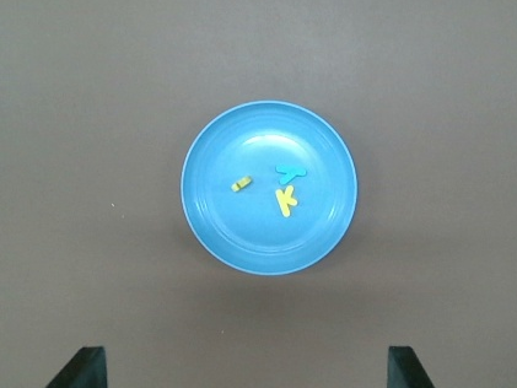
Prompt: the blue plate at (x=249, y=233) broader than 10 cm
Write 1 for yes and 0 for no.
Response: 1

Prompt: What distance separates the blue plate at (x=249, y=233) from the camera?
Response: Around 55.4 cm.

